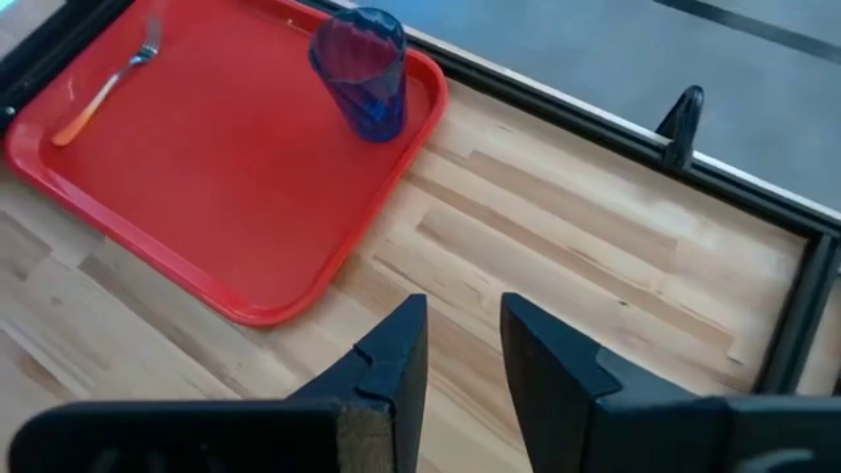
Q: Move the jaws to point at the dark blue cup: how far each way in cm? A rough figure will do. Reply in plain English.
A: Jog 8 centimeters left and 9 centimeters up.
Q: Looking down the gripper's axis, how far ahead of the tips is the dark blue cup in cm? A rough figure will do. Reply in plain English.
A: Something like 37 centimeters.
